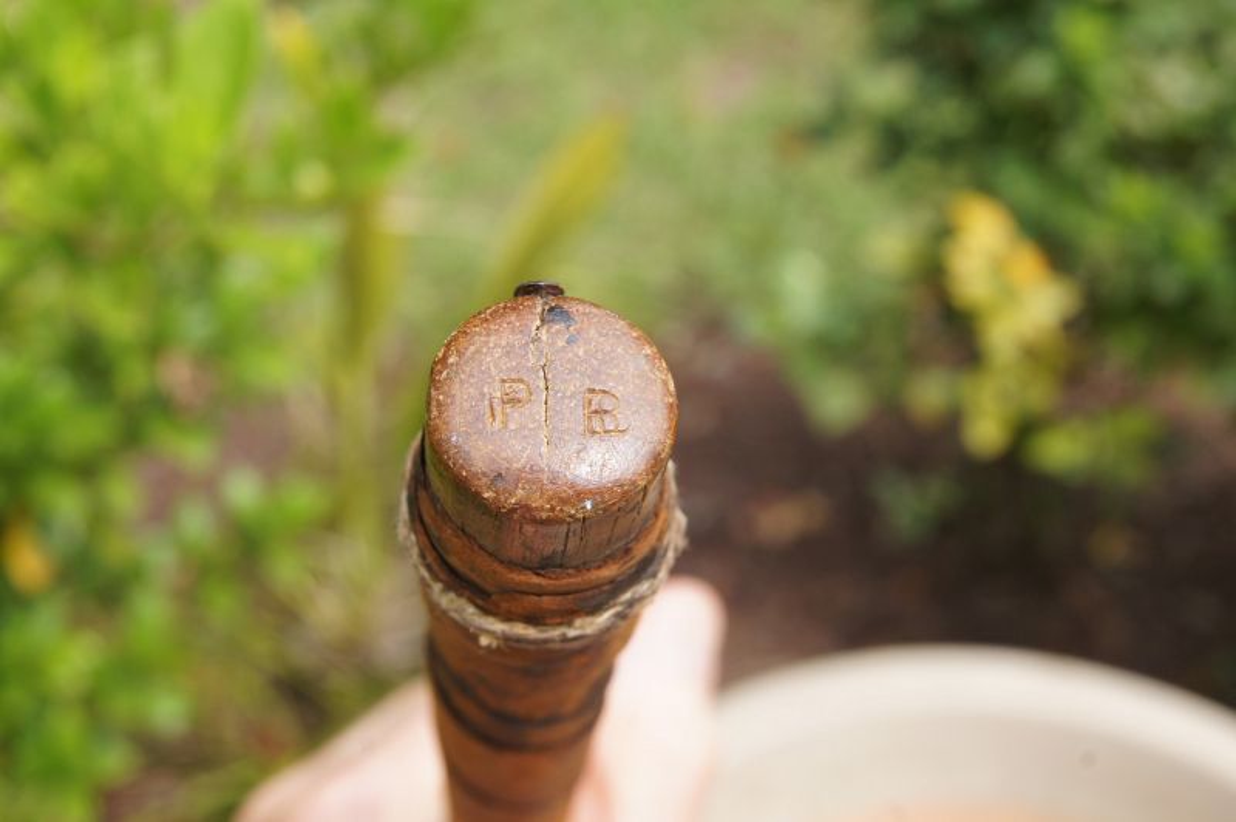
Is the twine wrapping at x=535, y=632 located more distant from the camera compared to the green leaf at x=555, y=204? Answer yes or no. no
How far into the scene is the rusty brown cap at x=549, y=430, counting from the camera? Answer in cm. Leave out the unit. 23.3
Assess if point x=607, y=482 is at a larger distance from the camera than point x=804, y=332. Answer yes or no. no
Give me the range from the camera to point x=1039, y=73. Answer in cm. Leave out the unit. 63.2
